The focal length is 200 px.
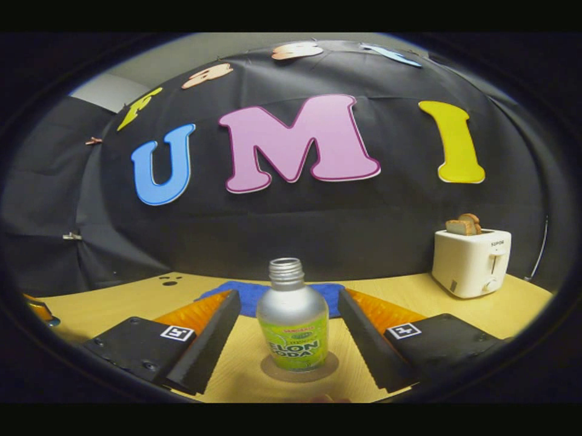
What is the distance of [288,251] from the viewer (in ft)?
1.621

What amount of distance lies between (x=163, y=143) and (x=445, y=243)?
2.798ft

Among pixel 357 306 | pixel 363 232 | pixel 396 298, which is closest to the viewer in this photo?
pixel 357 306

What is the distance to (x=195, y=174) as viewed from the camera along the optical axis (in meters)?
0.501

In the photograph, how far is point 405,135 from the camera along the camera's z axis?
0.379 metres

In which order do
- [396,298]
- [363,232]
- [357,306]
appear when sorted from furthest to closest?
[363,232]
[396,298]
[357,306]

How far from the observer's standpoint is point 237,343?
243 mm

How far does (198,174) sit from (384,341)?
57.6 centimetres

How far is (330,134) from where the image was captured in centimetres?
41.6

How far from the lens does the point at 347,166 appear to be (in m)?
0.419

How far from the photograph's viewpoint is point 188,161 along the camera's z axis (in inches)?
19.52

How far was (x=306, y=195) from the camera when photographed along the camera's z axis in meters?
0.453

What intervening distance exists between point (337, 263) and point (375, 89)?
561 mm

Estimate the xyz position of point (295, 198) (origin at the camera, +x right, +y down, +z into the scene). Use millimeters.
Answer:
(11, -54, 459)

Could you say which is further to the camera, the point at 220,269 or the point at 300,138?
the point at 220,269

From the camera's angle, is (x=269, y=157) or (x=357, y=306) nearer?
(x=357, y=306)

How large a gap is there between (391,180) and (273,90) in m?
0.431

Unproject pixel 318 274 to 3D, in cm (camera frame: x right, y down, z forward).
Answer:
(7.5, 17.3, 49.6)

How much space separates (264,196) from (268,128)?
0.204 metres

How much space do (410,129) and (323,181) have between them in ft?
0.948

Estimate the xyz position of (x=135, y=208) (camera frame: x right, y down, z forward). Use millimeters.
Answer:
(-519, -43, 489)

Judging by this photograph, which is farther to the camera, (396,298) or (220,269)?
(220,269)

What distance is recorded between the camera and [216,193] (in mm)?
500
